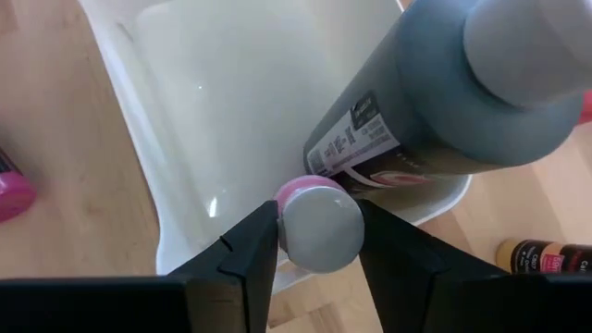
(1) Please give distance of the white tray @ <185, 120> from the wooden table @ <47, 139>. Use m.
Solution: Approximately 0.085 meters.
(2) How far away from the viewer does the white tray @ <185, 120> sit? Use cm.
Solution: The camera is 19.7 centimeters from the white tray @ <185, 120>.
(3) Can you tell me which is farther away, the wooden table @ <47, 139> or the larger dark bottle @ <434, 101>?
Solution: That's the wooden table.
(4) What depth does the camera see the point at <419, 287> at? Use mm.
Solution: Looks like 66 millimeters.
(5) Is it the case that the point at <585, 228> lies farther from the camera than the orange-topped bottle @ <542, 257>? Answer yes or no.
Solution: yes
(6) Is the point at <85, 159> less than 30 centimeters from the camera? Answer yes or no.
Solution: yes
